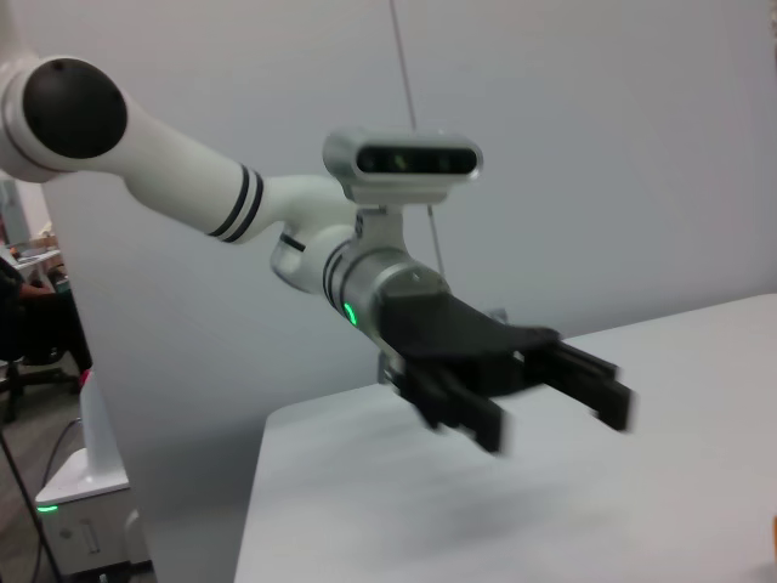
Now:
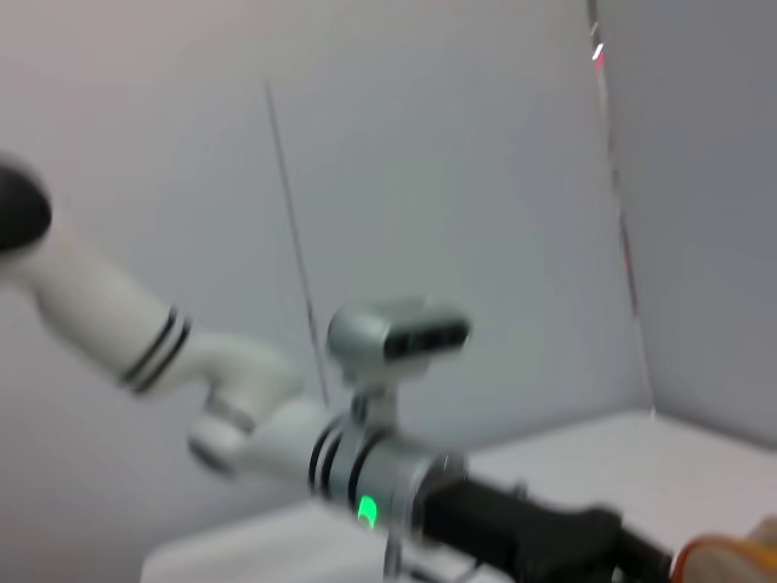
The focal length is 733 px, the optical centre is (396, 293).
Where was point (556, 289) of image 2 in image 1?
[699, 158]
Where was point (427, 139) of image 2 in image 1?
out of view
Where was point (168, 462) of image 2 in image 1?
[288, 330]
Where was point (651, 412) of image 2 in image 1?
out of view
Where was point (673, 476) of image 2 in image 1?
out of view
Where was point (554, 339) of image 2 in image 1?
[692, 213]
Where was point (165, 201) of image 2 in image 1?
[277, 64]
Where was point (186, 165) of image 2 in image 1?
[297, 25]
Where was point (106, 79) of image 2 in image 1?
out of view
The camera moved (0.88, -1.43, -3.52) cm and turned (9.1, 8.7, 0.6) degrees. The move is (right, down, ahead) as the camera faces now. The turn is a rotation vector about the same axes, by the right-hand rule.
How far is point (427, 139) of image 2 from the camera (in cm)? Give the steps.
Same point in image 1: out of view, so can't triangulate
Depth by eye: about 94.6 cm
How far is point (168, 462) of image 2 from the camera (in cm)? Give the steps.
Same point in image 1: (288, 330)
Lens distortion: small
Corrected for the turn = (288, 330) rotated by (-9.1, -8.7, -0.6) degrees = (168, 454)
Parallax in y = 454 - 462 = -8 px, too small to triangulate
Depth by eye: about 86.8 cm
